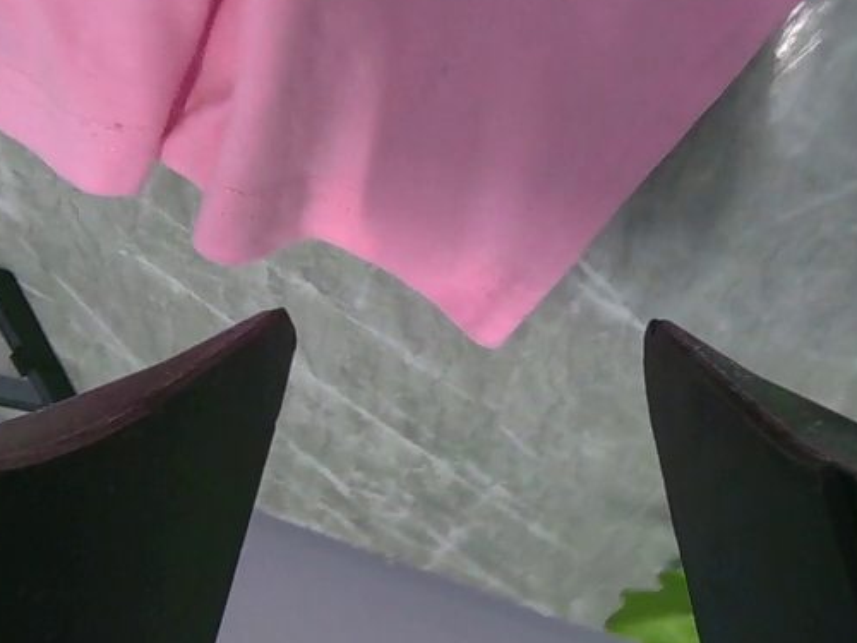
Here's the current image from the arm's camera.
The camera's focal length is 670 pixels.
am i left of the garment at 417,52 No
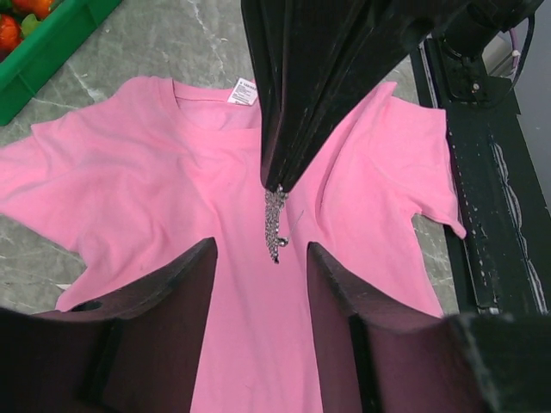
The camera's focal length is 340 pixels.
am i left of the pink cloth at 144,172 No
